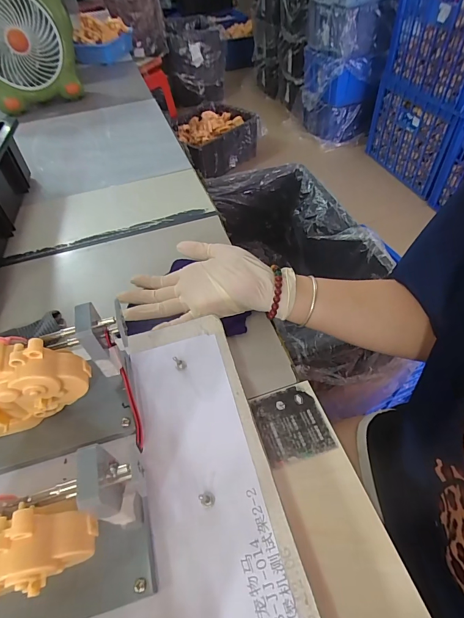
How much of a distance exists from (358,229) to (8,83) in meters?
0.874

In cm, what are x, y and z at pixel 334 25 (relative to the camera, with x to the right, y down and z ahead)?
(54.2, -149.0, 185.7)

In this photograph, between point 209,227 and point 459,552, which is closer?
point 459,552

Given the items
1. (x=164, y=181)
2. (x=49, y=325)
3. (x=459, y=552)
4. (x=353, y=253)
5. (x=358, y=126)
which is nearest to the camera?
(x=459, y=552)

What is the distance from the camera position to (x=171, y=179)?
0.616 metres

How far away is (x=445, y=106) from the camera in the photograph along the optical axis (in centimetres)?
157.3

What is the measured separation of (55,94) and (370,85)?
6.138 ft

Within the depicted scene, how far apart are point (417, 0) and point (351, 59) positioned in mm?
374

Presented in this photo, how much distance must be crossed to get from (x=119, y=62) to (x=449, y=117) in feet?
4.670

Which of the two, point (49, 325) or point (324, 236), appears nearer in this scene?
point (49, 325)

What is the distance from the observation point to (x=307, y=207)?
2.614ft

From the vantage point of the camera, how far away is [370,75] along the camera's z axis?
1999 millimetres

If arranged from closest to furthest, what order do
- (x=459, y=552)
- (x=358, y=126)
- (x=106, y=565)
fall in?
(x=106, y=565) → (x=459, y=552) → (x=358, y=126)

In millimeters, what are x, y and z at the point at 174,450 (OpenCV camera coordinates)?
(-41, 102, 240)

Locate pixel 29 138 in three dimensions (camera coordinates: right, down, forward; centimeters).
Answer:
(-44.0, -36.9, 76.4)

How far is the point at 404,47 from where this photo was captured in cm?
178.4

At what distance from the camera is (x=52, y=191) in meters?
0.609

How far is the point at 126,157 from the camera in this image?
0.684 metres

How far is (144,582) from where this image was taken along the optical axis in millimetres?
187

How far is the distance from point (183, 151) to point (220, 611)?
2.296 ft

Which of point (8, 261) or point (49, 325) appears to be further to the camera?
point (8, 261)

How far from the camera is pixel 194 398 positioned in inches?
10.41

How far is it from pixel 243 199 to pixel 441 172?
1340mm
